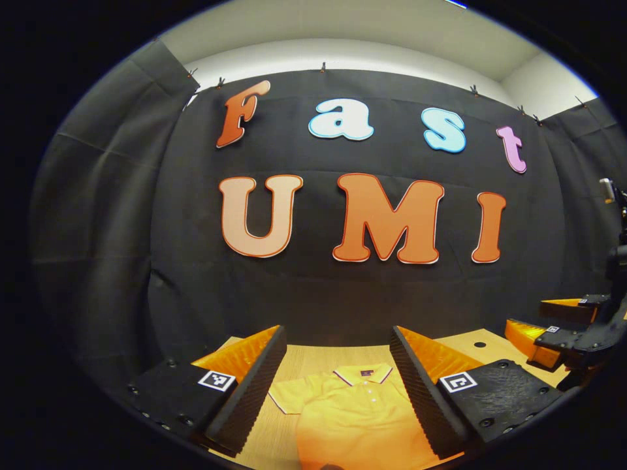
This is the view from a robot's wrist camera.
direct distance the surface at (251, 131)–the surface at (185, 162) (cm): 29
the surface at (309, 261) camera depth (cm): 65
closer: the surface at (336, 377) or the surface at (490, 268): surface at (336, 377)
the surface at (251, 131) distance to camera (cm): 68
